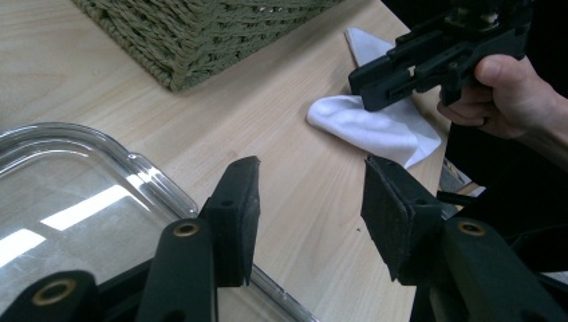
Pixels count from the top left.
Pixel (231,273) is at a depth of 7.3cm.
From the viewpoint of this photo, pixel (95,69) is 15.5cm away.
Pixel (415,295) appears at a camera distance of 19.7cm.
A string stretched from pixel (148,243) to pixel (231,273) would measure 7.2cm.
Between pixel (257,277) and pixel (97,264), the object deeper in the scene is pixel (257,277).
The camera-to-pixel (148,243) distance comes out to 12.7cm.
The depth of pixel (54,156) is 12.4cm.
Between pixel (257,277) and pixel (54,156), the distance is 10.7cm.
